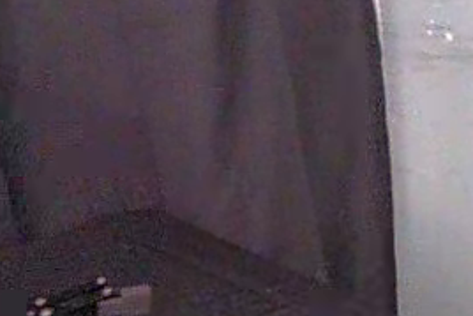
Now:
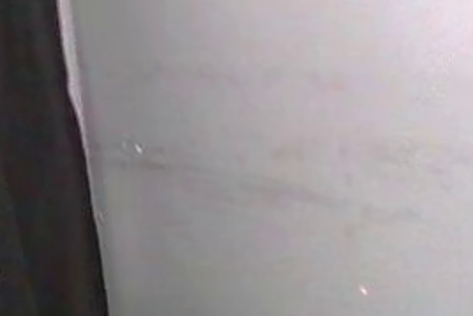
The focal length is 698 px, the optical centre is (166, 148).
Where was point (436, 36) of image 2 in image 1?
out of view
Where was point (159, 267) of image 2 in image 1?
[465, 176]
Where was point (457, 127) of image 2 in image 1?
out of view
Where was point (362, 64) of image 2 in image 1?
out of view
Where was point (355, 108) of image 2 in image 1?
out of view
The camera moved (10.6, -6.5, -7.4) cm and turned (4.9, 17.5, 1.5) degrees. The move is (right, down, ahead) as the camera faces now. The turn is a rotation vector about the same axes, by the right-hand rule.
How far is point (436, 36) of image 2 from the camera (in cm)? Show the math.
Match in image 1: out of view, so can't triangulate
Depth ~ 68.1 cm
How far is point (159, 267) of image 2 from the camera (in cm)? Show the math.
Match in image 1: (465, 176)
Lens distortion: small
With the camera's turn undone = (465, 176) rotated by (-4.9, -17.5, -1.5) degrees = (238, 227)
Disparity in x = 238 - 159 = 79 px
Pixels from centre = 238 - 166 = 72 px
Depth = (focal length * move right - pixels from centre * move ahead) / disparity = (698 * 10.6 - 72 * (-7.4)) / 79 = (7398.8 - (-532.8)) / 79 = 7931.6 / 79 = 100.4 cm
